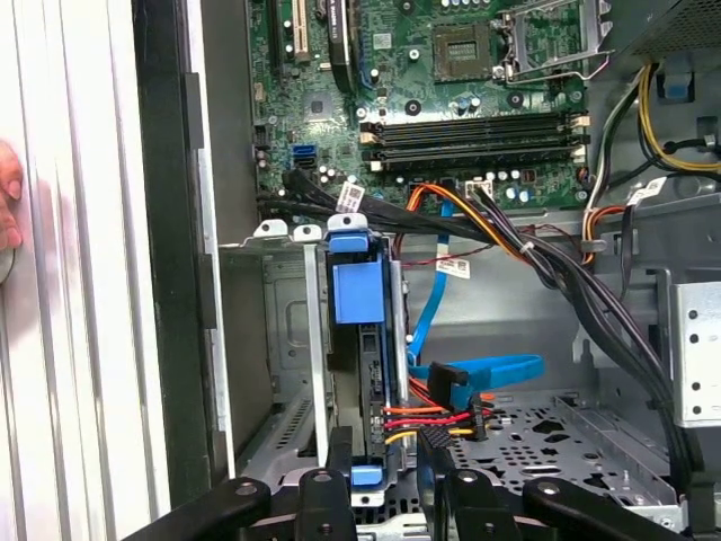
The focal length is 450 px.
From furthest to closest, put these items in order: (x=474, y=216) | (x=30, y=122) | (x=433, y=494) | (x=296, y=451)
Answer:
(x=30, y=122), (x=474, y=216), (x=296, y=451), (x=433, y=494)

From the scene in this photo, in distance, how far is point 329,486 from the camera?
0.354 feet

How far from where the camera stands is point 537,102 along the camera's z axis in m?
0.327

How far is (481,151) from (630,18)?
0.382 ft

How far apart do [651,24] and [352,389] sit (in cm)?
26.8

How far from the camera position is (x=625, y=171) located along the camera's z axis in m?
0.332

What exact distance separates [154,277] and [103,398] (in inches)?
9.88

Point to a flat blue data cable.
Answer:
(486, 372)

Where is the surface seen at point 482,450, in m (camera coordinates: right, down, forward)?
(0.077, 0.107, 0.273)

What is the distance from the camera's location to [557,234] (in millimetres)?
333

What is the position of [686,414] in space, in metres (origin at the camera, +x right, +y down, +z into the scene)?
(0.138, 0.058, 0.186)

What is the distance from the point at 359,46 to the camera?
0.318m

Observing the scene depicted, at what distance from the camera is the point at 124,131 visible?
1.198ft

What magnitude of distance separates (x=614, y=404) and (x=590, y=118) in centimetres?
21.0

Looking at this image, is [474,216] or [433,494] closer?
[433,494]

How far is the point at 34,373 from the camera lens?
1.236 feet

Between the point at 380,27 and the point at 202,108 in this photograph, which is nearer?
the point at 202,108

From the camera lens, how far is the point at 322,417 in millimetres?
203
